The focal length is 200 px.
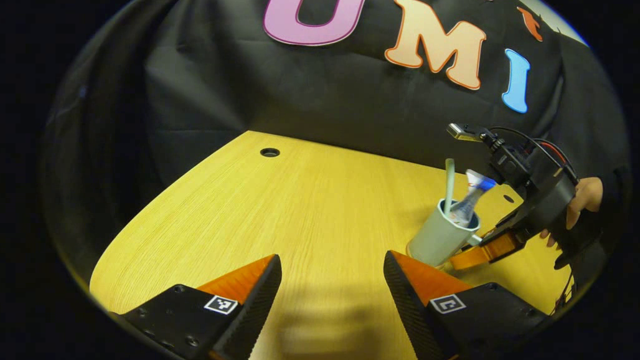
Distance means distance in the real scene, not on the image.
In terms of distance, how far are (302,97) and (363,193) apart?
0.35 meters

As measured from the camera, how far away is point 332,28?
374 millimetres

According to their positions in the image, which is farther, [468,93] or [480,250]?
[468,93]

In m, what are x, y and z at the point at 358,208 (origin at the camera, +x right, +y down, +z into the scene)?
(0.072, 0.061, 0.364)

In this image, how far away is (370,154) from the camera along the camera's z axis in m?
0.61

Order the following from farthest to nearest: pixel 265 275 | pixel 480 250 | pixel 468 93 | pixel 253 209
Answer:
pixel 468 93
pixel 253 209
pixel 480 250
pixel 265 275

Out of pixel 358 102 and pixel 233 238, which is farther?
pixel 358 102

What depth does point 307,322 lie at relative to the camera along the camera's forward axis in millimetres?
165

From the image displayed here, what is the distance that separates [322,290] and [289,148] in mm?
429

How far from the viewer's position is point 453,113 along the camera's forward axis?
1.573 ft

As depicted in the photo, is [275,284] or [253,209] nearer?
[275,284]

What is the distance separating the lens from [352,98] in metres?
0.51

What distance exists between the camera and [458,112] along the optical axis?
0.47m

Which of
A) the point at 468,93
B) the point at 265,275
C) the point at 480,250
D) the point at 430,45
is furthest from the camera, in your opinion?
the point at 468,93

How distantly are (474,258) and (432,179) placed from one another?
1.254 ft

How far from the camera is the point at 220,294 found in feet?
0.27

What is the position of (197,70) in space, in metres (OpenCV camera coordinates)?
(-0.376, -0.360, 0.423)

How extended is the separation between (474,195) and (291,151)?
17.59 inches

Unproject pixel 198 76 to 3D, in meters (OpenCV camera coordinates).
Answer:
(-0.369, -0.341, 0.435)

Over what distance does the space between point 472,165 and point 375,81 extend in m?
0.49

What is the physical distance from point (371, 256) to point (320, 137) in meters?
0.44

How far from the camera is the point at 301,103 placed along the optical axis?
531mm

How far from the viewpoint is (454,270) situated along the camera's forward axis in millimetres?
242
